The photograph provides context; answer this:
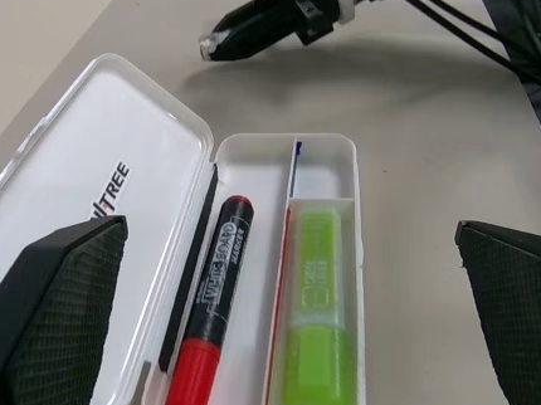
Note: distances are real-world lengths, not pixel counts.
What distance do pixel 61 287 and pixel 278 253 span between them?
0.717 ft

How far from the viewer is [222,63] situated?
0.444 metres

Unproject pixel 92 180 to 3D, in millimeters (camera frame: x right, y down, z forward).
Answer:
(-88, -11, 245)

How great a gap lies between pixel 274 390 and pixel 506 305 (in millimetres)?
159

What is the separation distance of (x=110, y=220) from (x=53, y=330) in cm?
3.3

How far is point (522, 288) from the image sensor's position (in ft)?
0.260

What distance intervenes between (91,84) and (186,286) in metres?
0.120

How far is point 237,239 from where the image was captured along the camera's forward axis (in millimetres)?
269

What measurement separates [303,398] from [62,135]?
166mm

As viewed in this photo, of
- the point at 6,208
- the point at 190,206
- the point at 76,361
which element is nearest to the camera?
the point at 76,361

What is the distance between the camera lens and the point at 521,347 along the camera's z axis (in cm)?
7.9

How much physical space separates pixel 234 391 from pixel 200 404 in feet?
0.078

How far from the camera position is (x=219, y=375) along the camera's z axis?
0.236 metres

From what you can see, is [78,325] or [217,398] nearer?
[78,325]

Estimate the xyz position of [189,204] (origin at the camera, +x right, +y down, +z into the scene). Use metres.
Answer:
(-0.048, 0.001, 0.291)

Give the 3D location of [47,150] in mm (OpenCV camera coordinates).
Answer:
(-105, -25, 230)

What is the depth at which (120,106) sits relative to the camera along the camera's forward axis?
11.03 inches

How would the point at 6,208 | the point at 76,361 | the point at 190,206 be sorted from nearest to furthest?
the point at 76,361 → the point at 6,208 → the point at 190,206

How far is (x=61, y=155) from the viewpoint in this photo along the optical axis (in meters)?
0.235

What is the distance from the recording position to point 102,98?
270mm

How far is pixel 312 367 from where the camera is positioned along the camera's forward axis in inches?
8.30

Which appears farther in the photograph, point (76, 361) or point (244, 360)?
point (244, 360)
